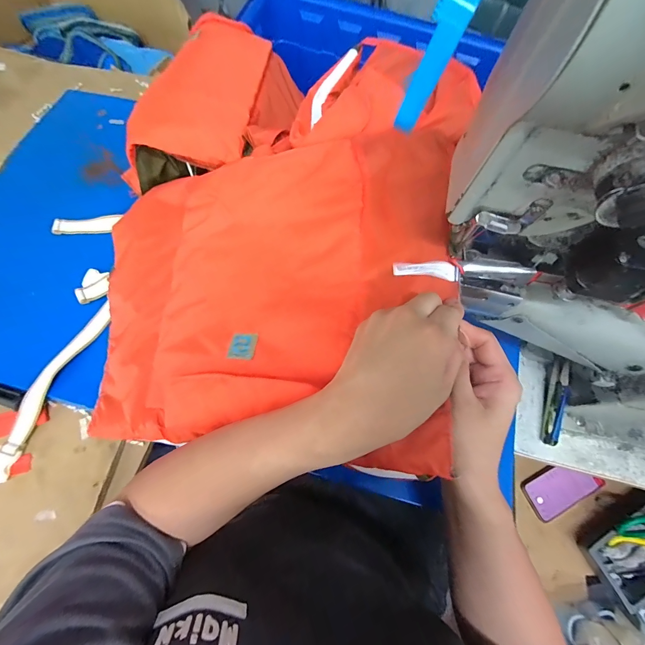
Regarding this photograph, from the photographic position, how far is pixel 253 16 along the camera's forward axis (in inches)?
38.01

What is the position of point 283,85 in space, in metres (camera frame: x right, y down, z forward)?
(-0.070, -0.424, 0.539)

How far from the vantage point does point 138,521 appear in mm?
237

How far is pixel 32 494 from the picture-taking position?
39.5 centimetres

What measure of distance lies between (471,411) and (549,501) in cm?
57.1

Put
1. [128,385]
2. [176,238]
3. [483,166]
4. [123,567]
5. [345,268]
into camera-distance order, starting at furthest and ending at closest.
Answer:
[176,238] > [128,385] > [345,268] > [123,567] > [483,166]

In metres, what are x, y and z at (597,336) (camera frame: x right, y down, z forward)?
(0.279, 0.015, 0.305)

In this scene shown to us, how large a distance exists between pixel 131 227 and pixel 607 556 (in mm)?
1000

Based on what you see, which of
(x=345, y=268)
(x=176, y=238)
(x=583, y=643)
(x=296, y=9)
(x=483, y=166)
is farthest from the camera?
(x=296, y=9)

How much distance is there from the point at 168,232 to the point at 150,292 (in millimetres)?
91

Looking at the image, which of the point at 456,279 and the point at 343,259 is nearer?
the point at 456,279

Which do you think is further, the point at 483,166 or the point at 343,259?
the point at 343,259

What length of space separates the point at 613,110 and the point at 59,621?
0.38 metres

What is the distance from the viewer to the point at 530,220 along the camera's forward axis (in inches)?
7.90

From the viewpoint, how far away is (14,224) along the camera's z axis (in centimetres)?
50.3

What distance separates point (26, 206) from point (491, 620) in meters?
0.84

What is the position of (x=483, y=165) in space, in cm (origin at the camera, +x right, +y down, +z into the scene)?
(9.2, -8.9, 17.2)

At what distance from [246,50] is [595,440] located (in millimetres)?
792

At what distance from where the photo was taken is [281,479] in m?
0.22

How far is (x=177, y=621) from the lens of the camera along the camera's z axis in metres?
0.20

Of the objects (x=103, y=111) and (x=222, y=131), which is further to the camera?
(x=103, y=111)

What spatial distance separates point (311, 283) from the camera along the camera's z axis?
36.7 centimetres

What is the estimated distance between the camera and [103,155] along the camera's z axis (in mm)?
560
